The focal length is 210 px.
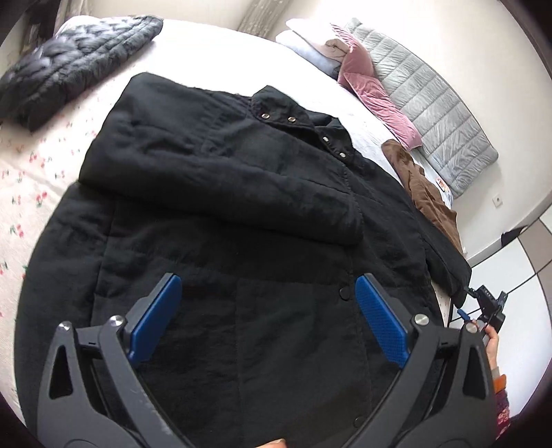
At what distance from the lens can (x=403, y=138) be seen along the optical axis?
1044 mm

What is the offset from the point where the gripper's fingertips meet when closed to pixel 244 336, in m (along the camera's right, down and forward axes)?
(-0.018, 0.056, 0.013)

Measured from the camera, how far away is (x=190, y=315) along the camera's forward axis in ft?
0.436

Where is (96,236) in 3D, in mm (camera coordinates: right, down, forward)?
(-124, 14, 117)

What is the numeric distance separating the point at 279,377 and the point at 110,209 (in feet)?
0.600

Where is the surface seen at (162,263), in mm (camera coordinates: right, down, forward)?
(-78, 34, 140)

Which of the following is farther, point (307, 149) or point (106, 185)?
point (307, 149)

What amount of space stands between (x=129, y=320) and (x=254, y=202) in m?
0.140

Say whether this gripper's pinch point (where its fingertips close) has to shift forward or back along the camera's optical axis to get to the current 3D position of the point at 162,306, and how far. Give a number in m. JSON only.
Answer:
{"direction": "back", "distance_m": 0.044}

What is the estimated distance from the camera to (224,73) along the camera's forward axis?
43.4 cm

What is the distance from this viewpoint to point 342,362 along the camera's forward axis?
162mm

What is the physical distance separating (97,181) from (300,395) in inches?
9.32

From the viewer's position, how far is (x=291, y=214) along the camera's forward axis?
20.8 centimetres

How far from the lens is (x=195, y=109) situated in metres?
0.220

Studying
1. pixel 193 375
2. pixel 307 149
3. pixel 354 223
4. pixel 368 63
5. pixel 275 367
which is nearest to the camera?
pixel 193 375

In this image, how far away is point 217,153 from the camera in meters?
0.196

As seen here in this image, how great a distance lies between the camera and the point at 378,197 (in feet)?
1.260

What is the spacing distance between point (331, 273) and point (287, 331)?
8.6 cm

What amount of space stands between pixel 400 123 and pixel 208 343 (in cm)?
145.3

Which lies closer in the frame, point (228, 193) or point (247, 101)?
point (228, 193)

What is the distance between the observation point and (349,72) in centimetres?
112.7

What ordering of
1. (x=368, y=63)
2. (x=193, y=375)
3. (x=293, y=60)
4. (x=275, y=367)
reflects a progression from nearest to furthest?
(x=193, y=375)
(x=275, y=367)
(x=293, y=60)
(x=368, y=63)

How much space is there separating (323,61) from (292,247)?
1.491 metres

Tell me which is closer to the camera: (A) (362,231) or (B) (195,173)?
(B) (195,173)

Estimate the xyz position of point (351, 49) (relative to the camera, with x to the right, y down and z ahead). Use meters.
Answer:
(0.567, -1.154, 1.031)

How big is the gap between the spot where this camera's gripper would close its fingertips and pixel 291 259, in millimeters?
66

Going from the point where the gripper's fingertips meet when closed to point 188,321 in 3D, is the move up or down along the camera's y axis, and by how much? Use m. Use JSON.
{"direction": "down", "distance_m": 0.039}
